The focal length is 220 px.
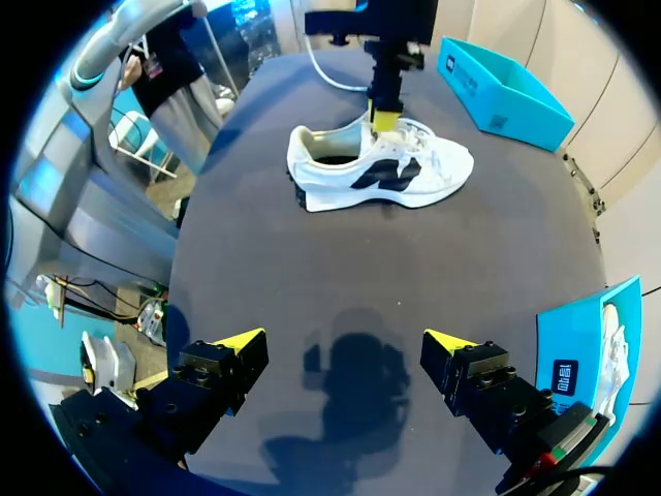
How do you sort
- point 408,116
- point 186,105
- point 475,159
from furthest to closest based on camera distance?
point 186,105
point 408,116
point 475,159

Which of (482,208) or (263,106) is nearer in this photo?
(482,208)

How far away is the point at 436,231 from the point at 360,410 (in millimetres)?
275

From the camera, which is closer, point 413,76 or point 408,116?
point 408,116

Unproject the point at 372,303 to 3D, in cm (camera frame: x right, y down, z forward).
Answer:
(3.5, 6.4, 27.9)

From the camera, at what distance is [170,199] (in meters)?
1.38

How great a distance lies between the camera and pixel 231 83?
1548 millimetres

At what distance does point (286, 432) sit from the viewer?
0.22 meters

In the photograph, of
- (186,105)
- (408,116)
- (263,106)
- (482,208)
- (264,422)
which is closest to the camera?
(264,422)

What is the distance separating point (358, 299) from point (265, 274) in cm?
13.8

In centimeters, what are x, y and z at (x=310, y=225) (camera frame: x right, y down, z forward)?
(-5.2, -4.3, 32.1)

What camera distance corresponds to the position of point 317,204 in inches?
12.27

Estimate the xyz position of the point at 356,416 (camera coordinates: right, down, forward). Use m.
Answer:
(0.015, 0.216, 0.230)

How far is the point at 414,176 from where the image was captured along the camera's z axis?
27.4cm

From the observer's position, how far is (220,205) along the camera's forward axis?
13.77 inches

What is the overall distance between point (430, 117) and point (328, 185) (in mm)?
328

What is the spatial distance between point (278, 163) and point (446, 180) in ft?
0.96

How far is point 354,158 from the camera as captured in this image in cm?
32.3

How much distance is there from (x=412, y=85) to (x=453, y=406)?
664mm

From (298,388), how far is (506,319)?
0.32m

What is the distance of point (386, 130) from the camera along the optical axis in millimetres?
223

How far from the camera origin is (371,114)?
220 millimetres

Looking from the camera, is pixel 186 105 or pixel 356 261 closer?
pixel 356 261
